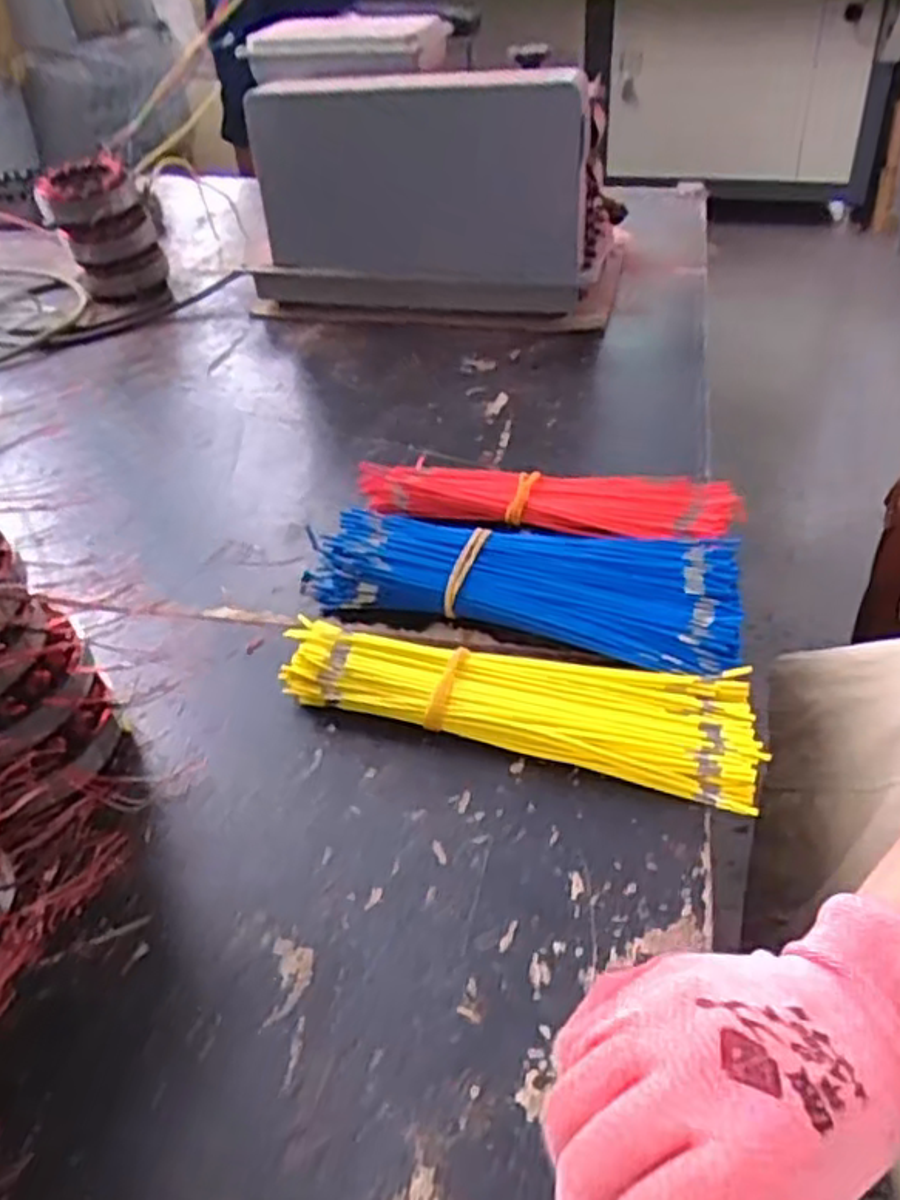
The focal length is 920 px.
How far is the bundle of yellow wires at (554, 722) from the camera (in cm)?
47.0
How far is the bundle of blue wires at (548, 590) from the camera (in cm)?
52.9
